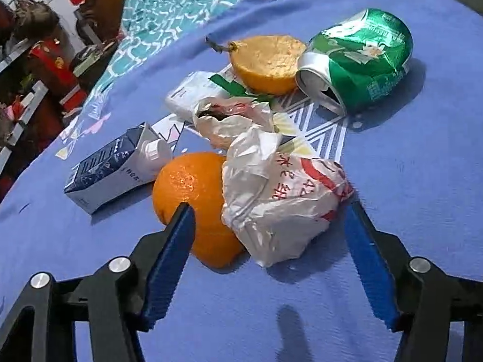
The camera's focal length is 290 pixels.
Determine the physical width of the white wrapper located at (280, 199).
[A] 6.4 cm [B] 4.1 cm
A
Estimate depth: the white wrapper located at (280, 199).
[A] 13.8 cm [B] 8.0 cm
A
